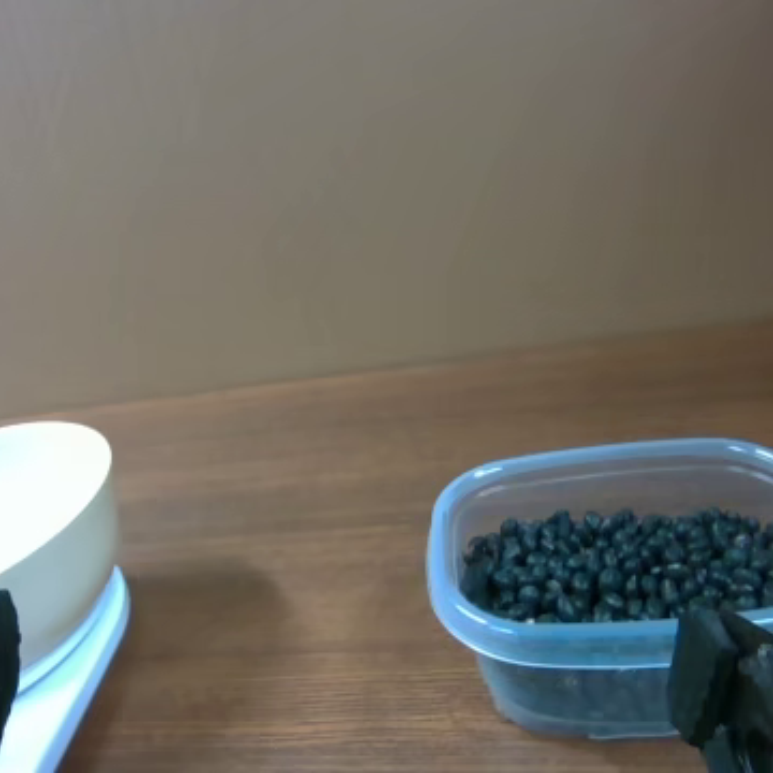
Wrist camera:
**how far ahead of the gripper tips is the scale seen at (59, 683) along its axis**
About 16.5 centimetres.

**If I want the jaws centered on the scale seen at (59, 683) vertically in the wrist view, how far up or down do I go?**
Just 19.3 centimetres down.

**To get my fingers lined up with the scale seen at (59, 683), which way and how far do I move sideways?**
Best guess: 14.1 centimetres to the left.

